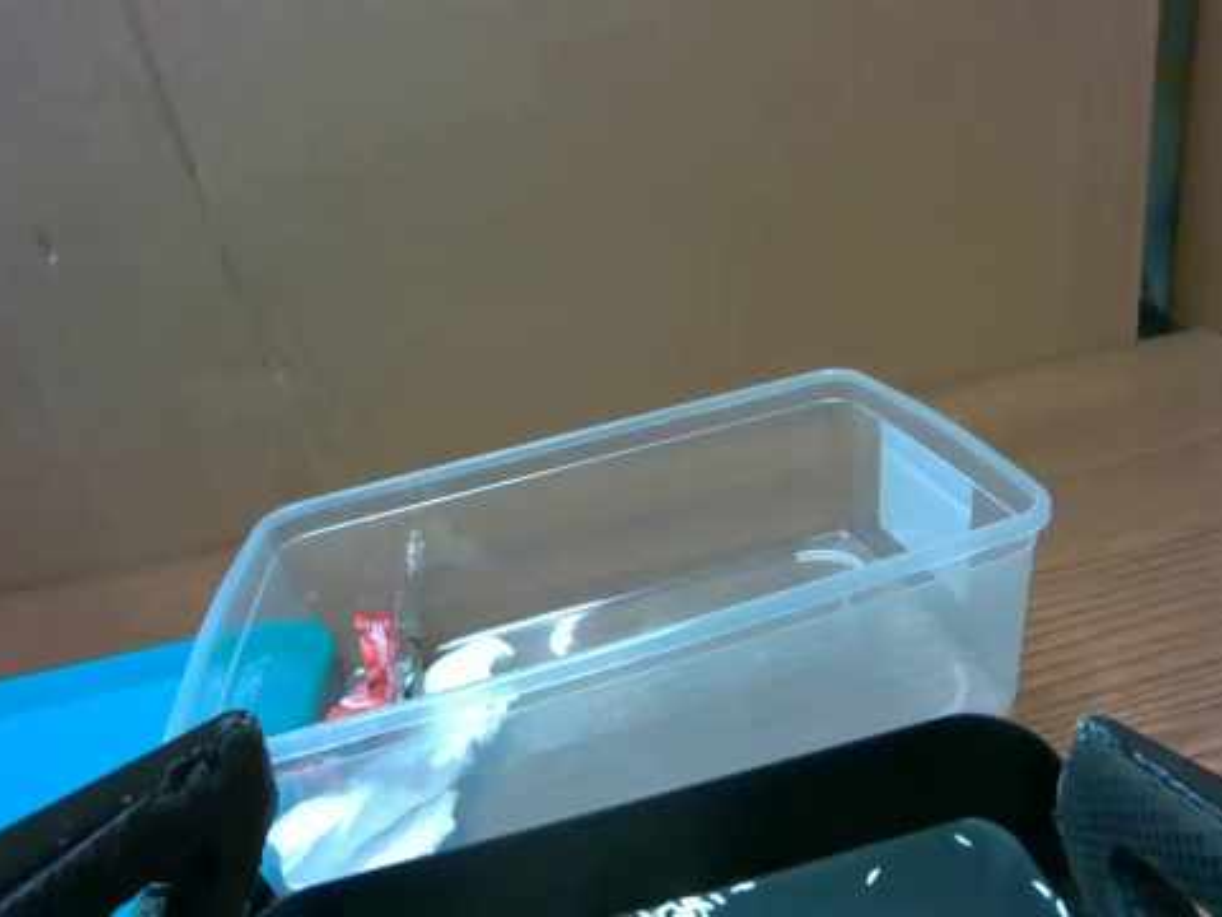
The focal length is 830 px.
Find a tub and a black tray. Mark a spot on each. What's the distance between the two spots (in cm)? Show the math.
Tub: at (670, 587), depth ≈ 46.1 cm
Black tray: at (874, 816), depth ≈ 28.7 cm
Offset in the image plane ≈ 8.7 cm
Depth offset = 46.1 - 28.7 = 17.4 cm
Straight-line distance = √(offset in the image plane² + depth offset²) = √(8.7² + 17.4²) = 19.5 cm
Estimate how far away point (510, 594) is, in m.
0.451
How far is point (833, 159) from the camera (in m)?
0.576
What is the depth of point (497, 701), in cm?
25.6
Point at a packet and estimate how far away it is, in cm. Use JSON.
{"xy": [378, 666], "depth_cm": 37.2}
